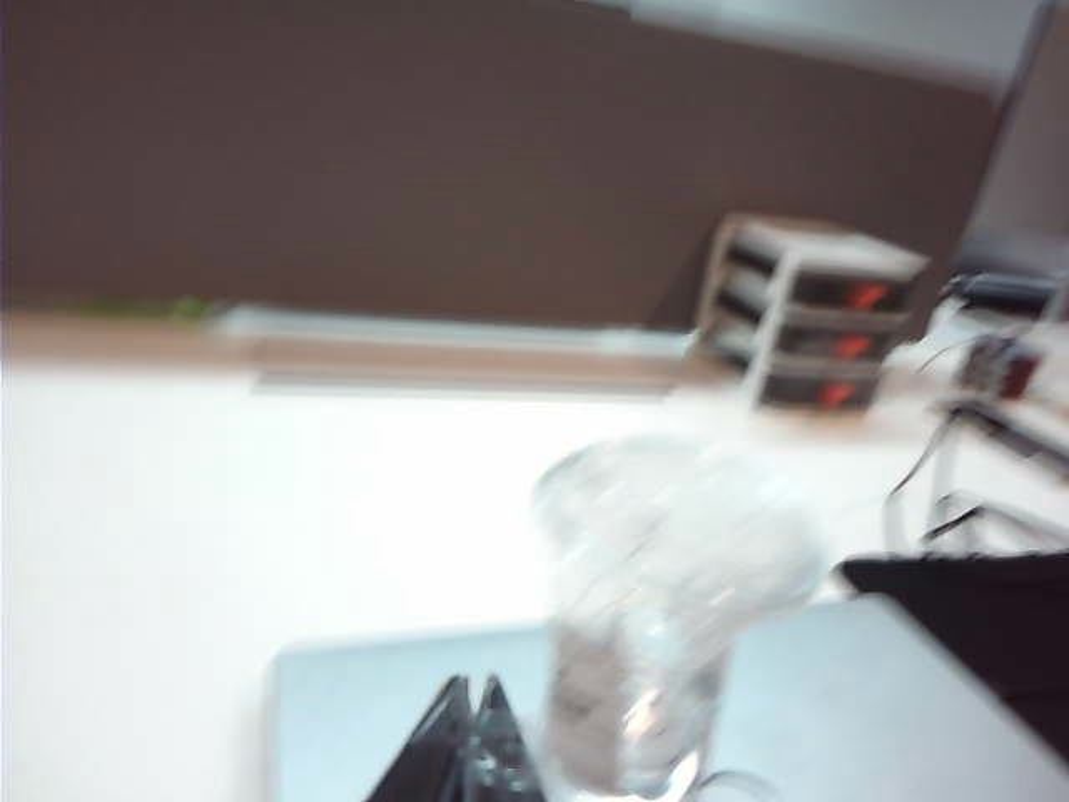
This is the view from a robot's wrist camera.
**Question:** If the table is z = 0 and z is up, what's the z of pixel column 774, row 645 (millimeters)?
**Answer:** 20 mm

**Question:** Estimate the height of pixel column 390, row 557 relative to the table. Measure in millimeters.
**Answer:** 0 mm

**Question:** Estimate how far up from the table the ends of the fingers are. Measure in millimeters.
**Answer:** 183 mm

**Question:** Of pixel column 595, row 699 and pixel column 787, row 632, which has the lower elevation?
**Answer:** pixel column 787, row 632

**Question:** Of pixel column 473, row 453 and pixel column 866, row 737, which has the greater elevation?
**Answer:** pixel column 866, row 737

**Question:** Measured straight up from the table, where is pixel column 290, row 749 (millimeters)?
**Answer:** 18 mm

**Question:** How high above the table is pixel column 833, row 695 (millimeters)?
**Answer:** 21 mm

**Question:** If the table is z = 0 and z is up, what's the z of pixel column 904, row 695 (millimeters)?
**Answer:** 21 mm

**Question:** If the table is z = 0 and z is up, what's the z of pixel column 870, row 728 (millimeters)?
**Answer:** 21 mm

